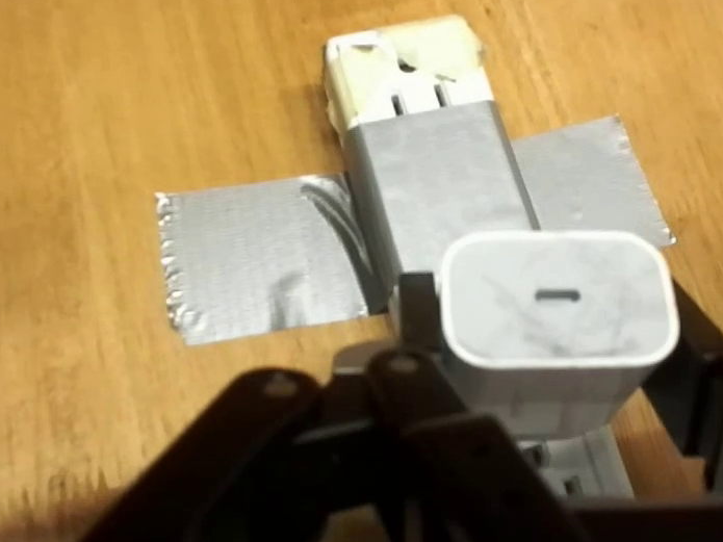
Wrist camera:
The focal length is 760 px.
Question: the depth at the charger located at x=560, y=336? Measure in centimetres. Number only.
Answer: 13.8

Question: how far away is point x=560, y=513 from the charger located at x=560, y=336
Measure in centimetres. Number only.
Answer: 6.2

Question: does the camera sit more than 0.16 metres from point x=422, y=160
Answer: Yes.

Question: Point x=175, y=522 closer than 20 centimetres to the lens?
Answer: Yes.

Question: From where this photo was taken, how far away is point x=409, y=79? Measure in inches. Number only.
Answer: 8.7

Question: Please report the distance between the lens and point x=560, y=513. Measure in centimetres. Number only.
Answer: 7.9

